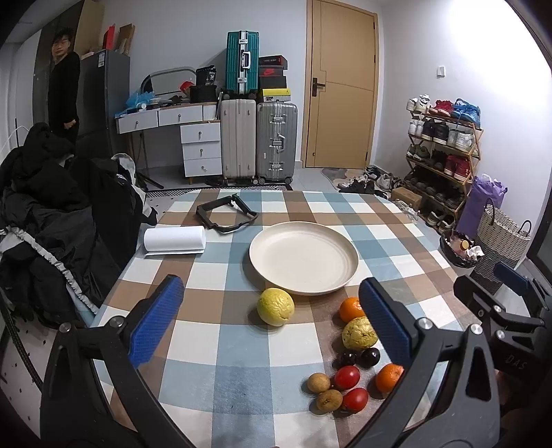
### What distance separates the yellow citrus at (276, 306) from the camera? Report lengths in cm. Format: JSON
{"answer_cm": 29.7}

### What distance is there between the yellow citrus at (276, 306) and the plate at (304, 262)? Report lengths in cm. Format: JSON
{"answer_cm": 17.3}

### depth of the plate at (304, 262)
Report lengths in cm. Format: JSON
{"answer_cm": 45.4}

### For pixel (377, 83) and pixel (169, 91), how much farther from the camera is the first? Report lengths in cm. Format: JSON
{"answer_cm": 33.4}

### Judge whether pixel (177, 257) lies more than 90 cm away from the camera. Format: JSON
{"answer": false}

### Quick one: depth of pixel (197, 41)? Report lengths in cm. Format: JSON
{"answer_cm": 183.7}

### Guess how far pixel (314, 281) is from the lens. Report lengths in cm. Format: JSON
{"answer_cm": 40.4}

